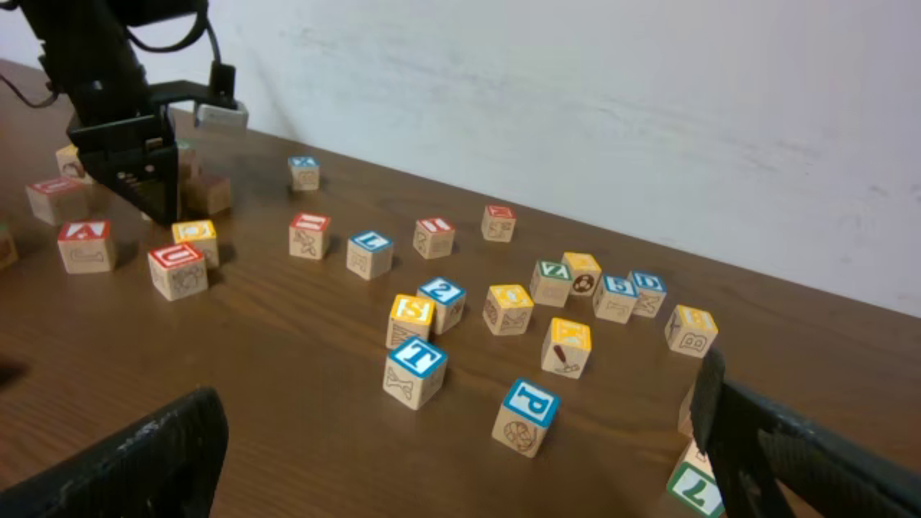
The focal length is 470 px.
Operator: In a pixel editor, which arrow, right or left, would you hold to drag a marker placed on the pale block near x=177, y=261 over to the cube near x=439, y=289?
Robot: Right
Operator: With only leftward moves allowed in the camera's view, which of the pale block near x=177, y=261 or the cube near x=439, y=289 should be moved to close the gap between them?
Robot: The cube
